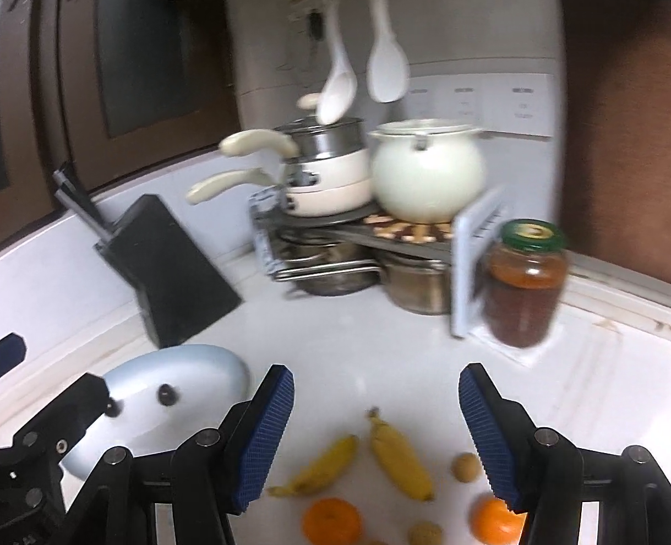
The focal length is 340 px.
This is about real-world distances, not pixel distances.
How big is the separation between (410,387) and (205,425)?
0.807 ft

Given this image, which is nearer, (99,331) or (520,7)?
(520,7)

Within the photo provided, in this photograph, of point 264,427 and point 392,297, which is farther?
point 392,297

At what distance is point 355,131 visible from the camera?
0.494m

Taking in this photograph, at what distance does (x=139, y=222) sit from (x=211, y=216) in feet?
0.647

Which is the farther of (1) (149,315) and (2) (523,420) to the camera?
(1) (149,315)

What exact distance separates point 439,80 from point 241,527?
2.046 feet

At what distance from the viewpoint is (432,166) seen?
0.381m

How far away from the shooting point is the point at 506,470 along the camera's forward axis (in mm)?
61

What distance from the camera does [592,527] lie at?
16.0 centimetres

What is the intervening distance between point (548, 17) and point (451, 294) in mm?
417

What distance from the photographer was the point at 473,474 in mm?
236

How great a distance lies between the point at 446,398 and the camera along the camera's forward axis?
339 millimetres

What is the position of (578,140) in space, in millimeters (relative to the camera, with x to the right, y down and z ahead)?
(293, -167, 315)

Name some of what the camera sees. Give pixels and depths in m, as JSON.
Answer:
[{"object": "white counter", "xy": [360, 343], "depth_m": 0.450}]

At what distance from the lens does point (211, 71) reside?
56.6cm

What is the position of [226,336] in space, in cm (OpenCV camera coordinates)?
(-17.4, 9.9, 51.2)

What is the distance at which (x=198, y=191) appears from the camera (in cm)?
42.2
